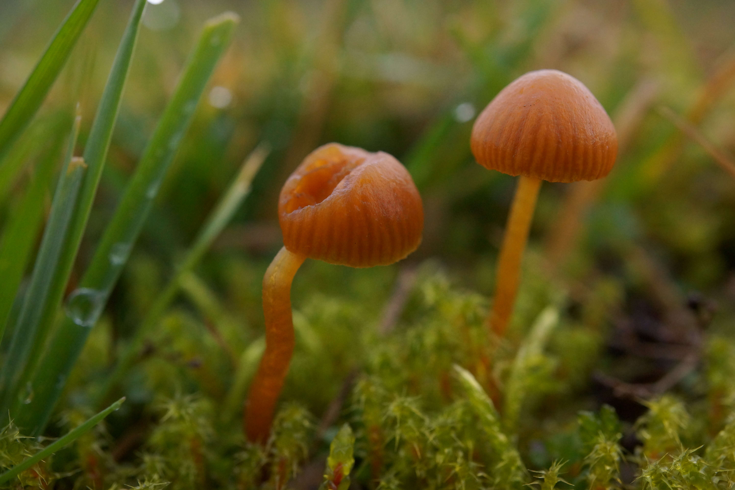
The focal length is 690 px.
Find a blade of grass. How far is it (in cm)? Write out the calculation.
Pixel: (125, 221)
Edge pixels: (31, 424), (228, 12)
Size in the image = √((228 − 31)² + (424 − 12)²) = 457 px
Real size ≈ 4.1 cm
Depth = focal length × real size ÷ size in the image = 690 × 4.1 ÷ 457 = 6.2 cm
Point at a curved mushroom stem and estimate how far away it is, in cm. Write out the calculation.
Pixel: (273, 345)
Edge pixels: (257, 442), (286, 250)
Size in the image = √((286 − 257)² + (442 − 250)²) = 194 px
Real size ≈ 1.7 cm
Depth = focal length × real size ÷ size in the image = 690 × 1.7 ÷ 194 = 6.0 cm
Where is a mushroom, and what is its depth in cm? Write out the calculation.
Pixel: (329, 231)
Edge pixels: (245, 434), (380, 152)
Size in the image = √((380 − 245)² + (434 − 152)²) = 313 px
Real size ≈ 2.6 cm
Depth = focal length × real size ÷ size in the image = 690 × 2.6 ÷ 313 = 5.7 cm
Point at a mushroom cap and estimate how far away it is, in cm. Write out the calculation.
Pixel: (545, 130)
Edge pixels: (475, 123), (616, 137)
Size in the image = √((616 − 475)² + (137 − 123)²) = 142 px
Real size ≈ 1.2 cm
Depth = focal length × real size ÷ size in the image = 690 × 1.2 ÷ 142 = 5.8 cm
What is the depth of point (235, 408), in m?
0.072
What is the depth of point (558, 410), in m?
0.076
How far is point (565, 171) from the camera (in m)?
0.056
